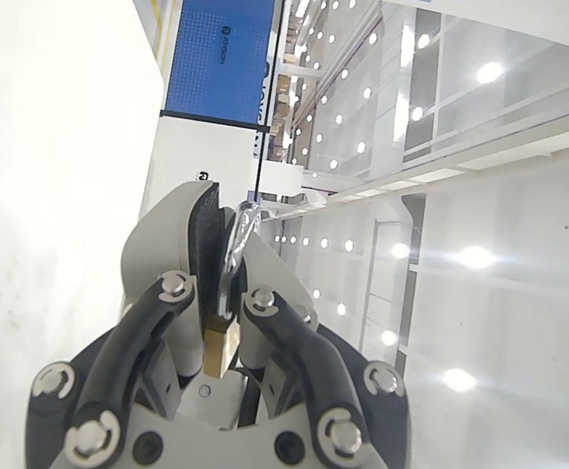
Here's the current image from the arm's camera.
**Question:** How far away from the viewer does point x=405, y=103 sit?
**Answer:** 679.9 cm

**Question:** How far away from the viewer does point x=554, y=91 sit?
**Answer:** 617.1 cm

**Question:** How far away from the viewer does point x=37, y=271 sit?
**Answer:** 28.9 cm

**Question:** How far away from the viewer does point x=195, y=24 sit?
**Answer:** 298.7 cm

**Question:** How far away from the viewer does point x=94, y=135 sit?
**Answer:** 36.2 cm

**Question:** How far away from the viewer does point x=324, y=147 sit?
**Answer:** 821.9 cm

